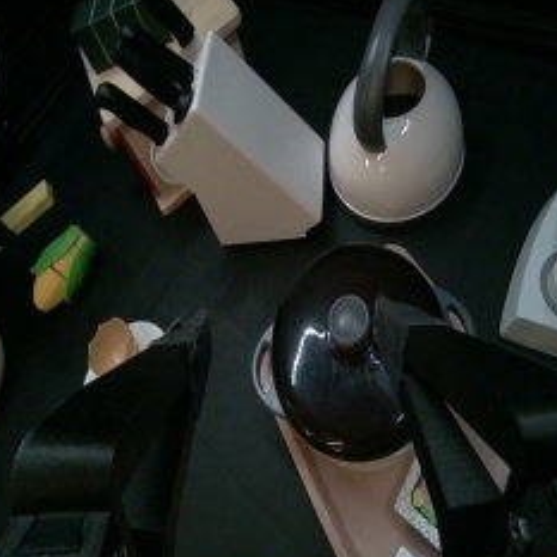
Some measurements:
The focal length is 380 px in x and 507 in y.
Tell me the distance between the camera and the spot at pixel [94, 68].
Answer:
31.7 centimetres.
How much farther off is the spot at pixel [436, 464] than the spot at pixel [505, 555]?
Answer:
2.8 centimetres.
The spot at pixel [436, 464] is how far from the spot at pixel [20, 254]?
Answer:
47.9 centimetres.
